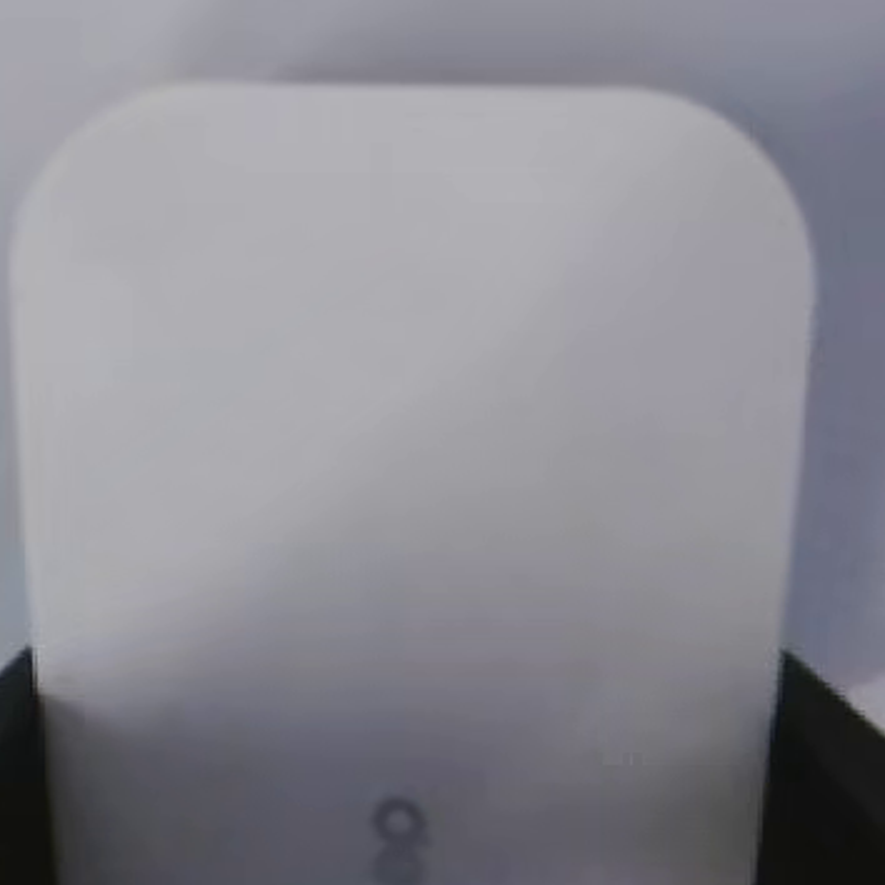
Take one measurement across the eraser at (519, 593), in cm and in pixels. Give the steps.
Physical size ≈ 6.1 cm
Opposite edges: (31, 593), (783, 593)
Size in the image = 783 - 31 = 752 px
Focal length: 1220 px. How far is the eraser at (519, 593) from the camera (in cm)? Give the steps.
Depth = focal length * physical size / size in the image = 1220 * 6.1 / 752 = 9.9 cm
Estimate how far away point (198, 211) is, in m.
0.094
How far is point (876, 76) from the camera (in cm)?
11.7
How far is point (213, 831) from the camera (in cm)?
10.5
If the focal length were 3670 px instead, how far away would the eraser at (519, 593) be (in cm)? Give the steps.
Depth = focal length * physical size / size in the image = 3670 * 6.1 / 752 = 29.8 cm
